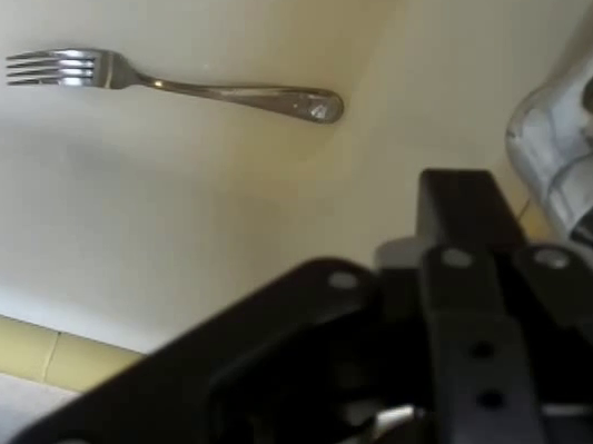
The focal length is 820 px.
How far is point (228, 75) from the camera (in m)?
0.529
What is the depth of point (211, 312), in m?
0.473
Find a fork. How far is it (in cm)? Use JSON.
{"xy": [87, 71], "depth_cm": 52.4}
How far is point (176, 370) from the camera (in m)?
0.100
